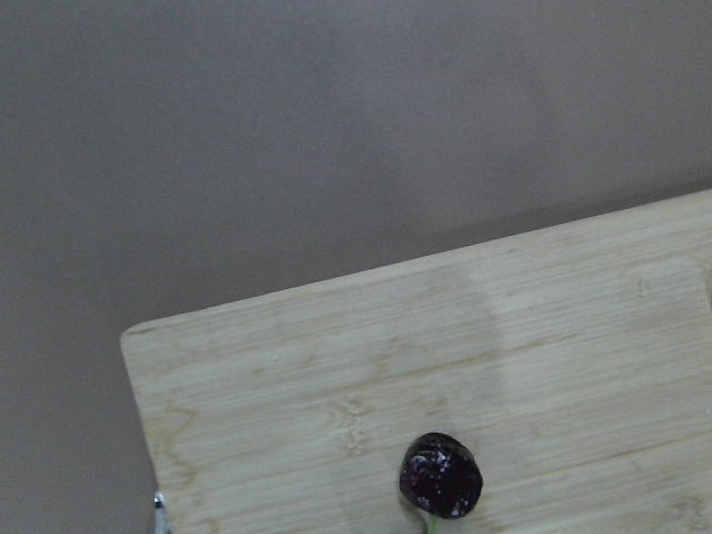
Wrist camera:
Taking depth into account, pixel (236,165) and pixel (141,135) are 3.8 centimeters apart.
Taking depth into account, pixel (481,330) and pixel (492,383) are 2.0 centimeters apart.
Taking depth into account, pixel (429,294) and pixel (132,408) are 12.4 centimeters apart.
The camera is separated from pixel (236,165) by 19.9 centimeters.
